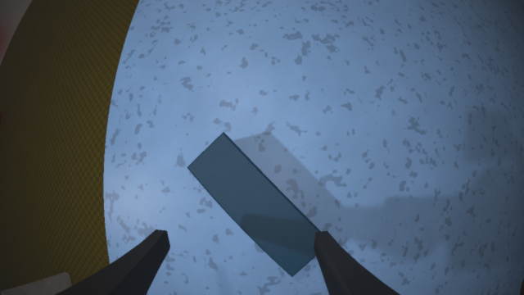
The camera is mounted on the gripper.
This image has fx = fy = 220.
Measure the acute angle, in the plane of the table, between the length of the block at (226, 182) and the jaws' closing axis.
~47°
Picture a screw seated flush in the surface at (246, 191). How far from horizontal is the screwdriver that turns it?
~90°
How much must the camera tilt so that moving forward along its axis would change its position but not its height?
~80°
